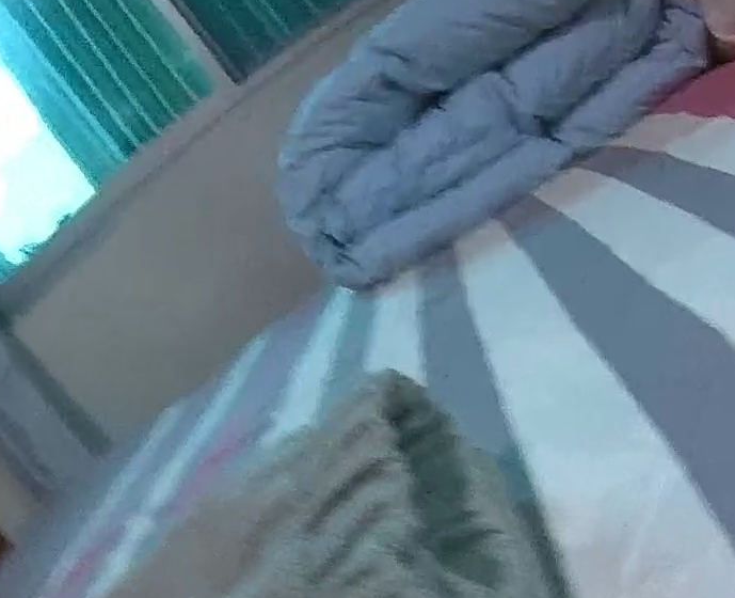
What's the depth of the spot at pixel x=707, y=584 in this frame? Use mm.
203 mm
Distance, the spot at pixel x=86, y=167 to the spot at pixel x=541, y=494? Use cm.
174.8 cm
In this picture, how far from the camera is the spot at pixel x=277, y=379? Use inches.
34.5 in
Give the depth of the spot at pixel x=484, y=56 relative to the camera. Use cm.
89.3 cm
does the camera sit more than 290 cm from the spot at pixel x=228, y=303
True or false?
false
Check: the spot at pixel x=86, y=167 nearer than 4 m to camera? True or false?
true
